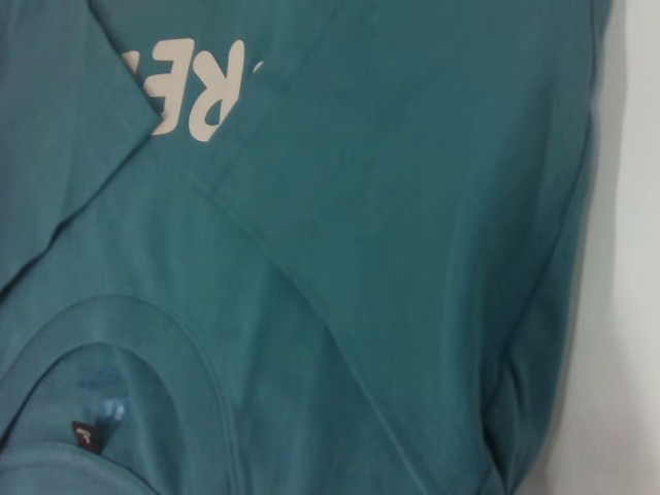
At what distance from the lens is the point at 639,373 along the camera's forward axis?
18.8 cm

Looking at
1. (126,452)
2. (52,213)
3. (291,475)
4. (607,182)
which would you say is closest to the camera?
(607,182)

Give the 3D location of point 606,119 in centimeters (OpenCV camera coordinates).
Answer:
(8.9, -4.3, 20.8)

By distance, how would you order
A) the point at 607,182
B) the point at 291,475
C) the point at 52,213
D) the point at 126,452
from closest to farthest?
1. the point at 607,182
2. the point at 291,475
3. the point at 126,452
4. the point at 52,213

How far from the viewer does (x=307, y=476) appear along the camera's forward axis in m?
0.235

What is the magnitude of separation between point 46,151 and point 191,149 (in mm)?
118

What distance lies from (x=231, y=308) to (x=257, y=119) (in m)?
0.090

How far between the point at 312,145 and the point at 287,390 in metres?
0.104

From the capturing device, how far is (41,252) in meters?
0.356

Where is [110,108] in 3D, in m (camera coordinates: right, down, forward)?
(-0.126, -0.079, 0.353)

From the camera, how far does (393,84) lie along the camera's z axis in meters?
0.257

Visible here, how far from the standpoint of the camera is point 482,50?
239mm

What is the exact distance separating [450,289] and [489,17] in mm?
107

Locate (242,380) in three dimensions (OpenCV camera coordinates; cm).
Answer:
(-3.9, 5.5, 26.2)

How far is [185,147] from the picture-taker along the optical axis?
12.45 inches

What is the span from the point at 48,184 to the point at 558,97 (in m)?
0.288

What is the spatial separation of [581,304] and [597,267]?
0.51 inches

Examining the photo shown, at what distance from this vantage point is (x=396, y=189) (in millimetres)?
245

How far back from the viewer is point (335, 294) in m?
0.248

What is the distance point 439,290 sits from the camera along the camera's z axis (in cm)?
22.3

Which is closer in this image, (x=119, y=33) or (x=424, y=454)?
(x=424, y=454)

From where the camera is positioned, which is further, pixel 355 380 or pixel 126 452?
pixel 126 452

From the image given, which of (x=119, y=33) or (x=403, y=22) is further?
(x=119, y=33)
